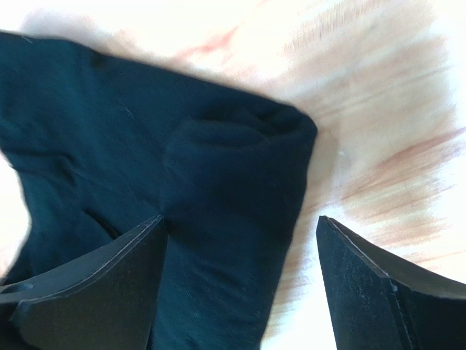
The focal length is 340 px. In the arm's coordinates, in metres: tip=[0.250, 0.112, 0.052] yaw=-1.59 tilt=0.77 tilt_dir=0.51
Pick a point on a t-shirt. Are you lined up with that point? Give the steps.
T-shirt: pixel (225, 181)
Spot straight below the gripper: (255, 216)
Offset right in the image ≈ -0.013 m
Offset up in the image ≈ 0.017 m
Image right, in the arm's axes = (cos(yaw), sin(yaw)) = (cos(-1.59), sin(-1.59)) = (-0.019, -1.000)
Image up, in the arm's axes = (-sin(yaw), cos(yaw)) = (1.000, -0.019)
Move = offset right × image right + offset up × image up = -0.013 × (-0.019, -1.000) + 0.017 × (1.000, -0.019) = (0.017, 0.013) m
Target = tip + move = (0.250, 0.112) + (0.017, 0.013) = (0.267, 0.125) m
Length of the move = √(0.017² + 0.013²) = 0.021 m
Lined up (within 0.02 m)? 0.021 ≥ 0.02, so no
